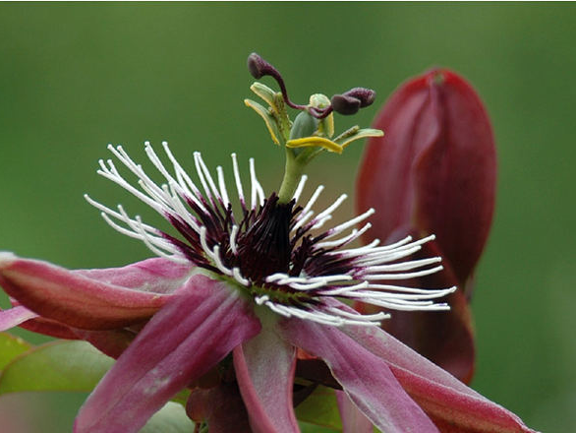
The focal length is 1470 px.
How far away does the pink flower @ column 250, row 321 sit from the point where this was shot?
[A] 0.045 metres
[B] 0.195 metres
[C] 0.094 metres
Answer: B
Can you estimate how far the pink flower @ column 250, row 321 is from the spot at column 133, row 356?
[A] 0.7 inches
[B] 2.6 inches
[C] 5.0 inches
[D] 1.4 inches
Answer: A
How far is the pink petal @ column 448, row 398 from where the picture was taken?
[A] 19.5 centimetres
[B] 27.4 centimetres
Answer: A
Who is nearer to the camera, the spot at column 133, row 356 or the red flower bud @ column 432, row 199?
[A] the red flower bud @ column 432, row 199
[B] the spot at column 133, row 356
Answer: B
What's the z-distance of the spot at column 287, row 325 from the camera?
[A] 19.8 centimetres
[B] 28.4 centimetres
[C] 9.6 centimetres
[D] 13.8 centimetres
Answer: A
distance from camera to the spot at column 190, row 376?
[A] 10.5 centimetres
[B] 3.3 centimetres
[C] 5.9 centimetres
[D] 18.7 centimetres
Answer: D
